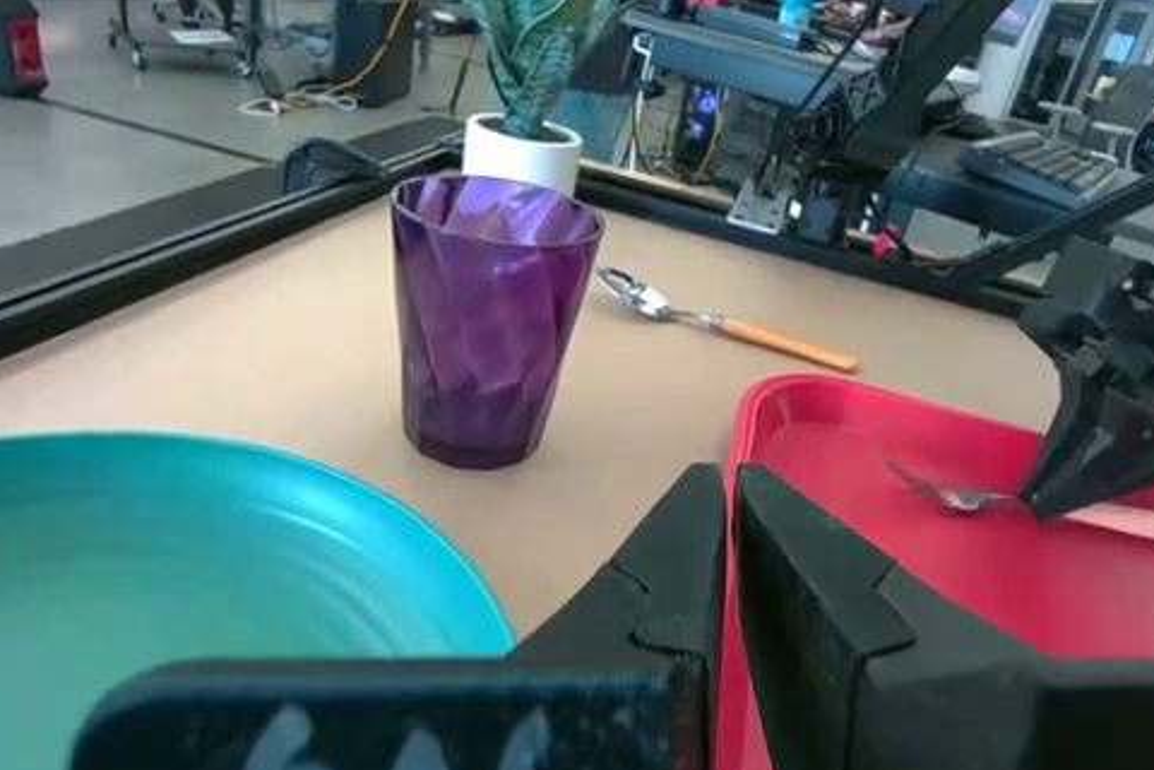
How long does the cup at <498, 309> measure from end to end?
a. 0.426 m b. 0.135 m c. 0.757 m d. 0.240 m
b.
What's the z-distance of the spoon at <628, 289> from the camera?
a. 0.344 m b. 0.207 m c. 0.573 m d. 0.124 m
c.
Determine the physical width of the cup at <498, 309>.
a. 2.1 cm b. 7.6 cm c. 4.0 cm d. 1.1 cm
b.
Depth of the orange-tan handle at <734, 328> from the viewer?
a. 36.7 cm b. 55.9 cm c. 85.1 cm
b.
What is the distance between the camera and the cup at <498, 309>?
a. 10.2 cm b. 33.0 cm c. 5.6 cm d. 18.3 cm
b.
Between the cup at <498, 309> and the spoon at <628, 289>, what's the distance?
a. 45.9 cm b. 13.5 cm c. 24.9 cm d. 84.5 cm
c.
